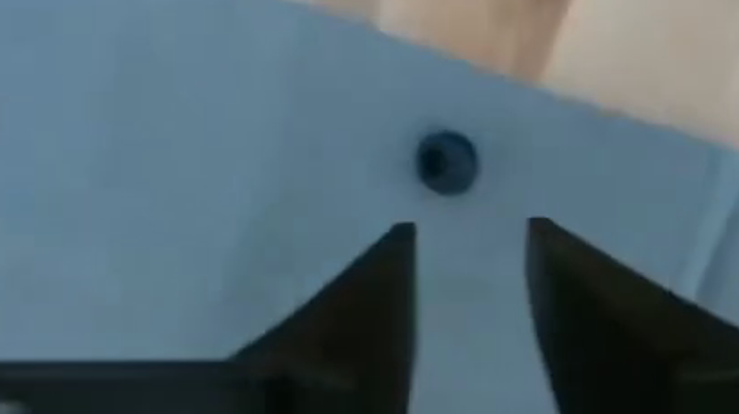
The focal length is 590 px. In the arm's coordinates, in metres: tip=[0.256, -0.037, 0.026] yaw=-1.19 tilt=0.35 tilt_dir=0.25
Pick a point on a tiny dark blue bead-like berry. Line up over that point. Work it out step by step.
Tiny dark blue bead-like berry: pixel (446, 162)
Going straight down, the gripper lands at: (449, 219)
Gap right in the picture ≈ -0.002 m
Gap up in the picture ≈ 0.015 m
Picture right, in the arm's axes = (cos(yaw), sin(yaw)) = (cos(-1.19), sin(-1.19)) = (0.372, -0.928)
Picture up, in the arm's axes = (-sin(yaw), cos(yaw)) = (0.928, 0.372)
Move = gap right × picture right + gap up × picture up = -0.002 × (0.372, -0.928) + 0.015 × (0.928, 0.372) = (0.013, 0.007) m
Target = tip + move = (0.256, -0.037) + (0.013, 0.007) = (0.269, -0.030) m
Length of the move = √(0.013² + 0.007²) = 0.015 m
Lined up before moving (within 0.02 m)? 0.015 < 0.02, so yes
